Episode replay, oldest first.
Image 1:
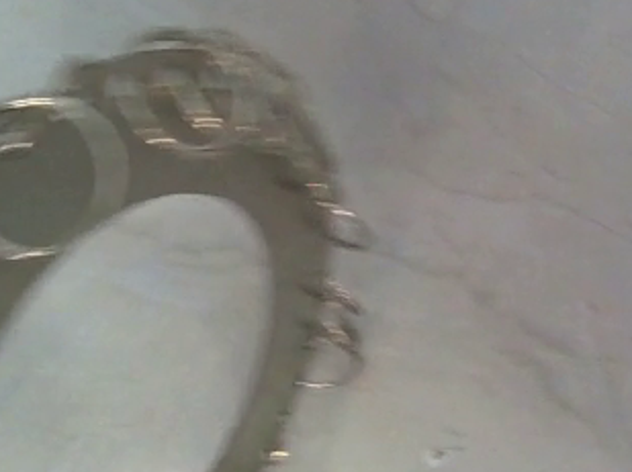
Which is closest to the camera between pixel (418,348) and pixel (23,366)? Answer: Pixel (418,348).
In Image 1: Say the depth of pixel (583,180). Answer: Roughly 23.7 cm.
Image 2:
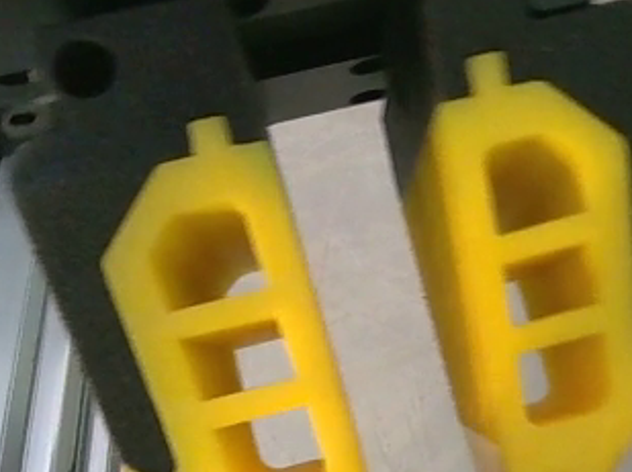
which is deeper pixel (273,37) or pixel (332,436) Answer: Pixel (273,37).
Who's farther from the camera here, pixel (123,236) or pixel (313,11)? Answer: Pixel (313,11).
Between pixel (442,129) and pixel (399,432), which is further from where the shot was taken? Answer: Pixel (399,432).
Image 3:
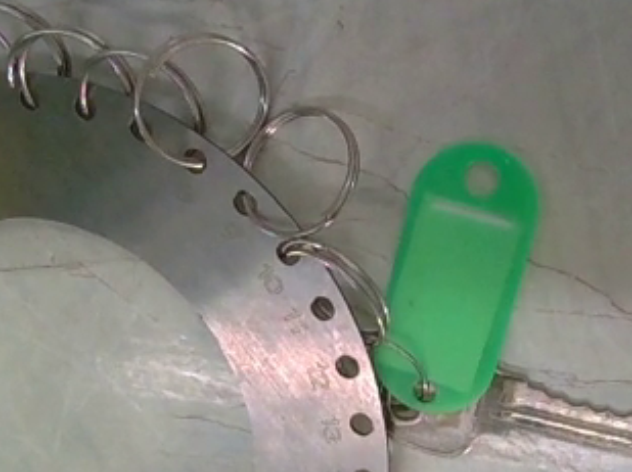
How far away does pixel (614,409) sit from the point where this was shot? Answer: Roughly 13.7 cm.
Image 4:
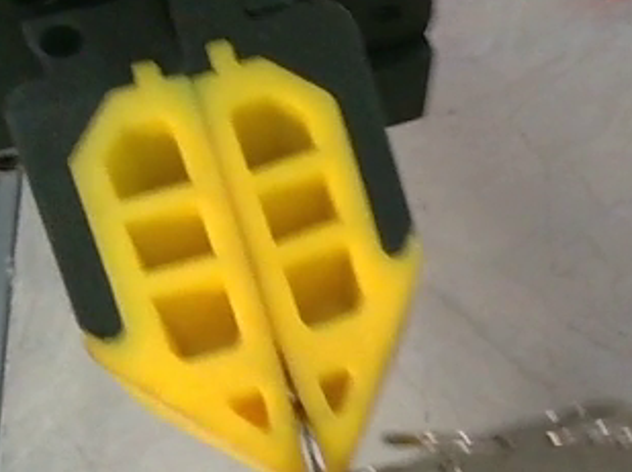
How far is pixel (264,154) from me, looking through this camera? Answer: Roughly 12.3 cm.
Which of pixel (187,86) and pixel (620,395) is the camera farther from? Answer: Pixel (620,395).
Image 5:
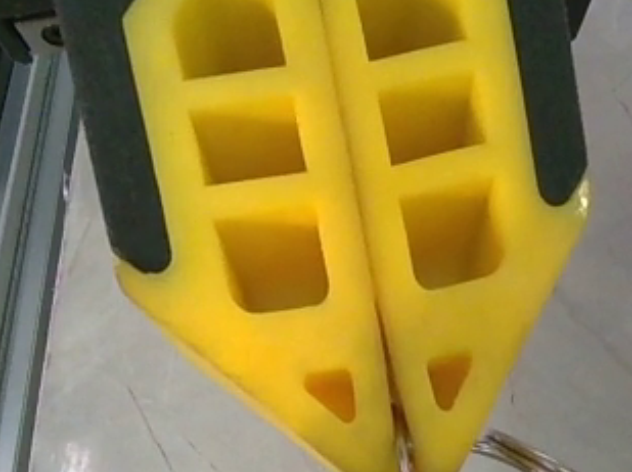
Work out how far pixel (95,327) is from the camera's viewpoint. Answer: Roughly 28.1 cm.
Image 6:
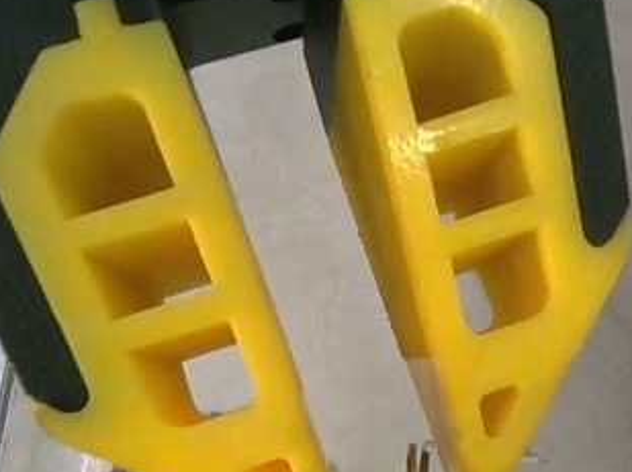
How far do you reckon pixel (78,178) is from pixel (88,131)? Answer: Roughly 0.5 cm.
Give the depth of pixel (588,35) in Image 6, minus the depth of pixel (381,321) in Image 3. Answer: -6.2 cm.
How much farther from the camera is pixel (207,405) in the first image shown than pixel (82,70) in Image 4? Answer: 12.8 cm.
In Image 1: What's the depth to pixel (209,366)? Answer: Roughly 25.8 cm.
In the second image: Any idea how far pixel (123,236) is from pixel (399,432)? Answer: Roughly 18.1 cm.
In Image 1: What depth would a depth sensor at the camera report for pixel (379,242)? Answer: Roughly 25.4 cm.
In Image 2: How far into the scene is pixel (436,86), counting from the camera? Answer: Roughly 8.7 cm.
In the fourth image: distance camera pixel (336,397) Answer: Roughly 11.7 cm.
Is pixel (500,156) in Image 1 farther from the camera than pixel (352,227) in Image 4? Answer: Yep.
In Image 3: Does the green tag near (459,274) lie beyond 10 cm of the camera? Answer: Yep.
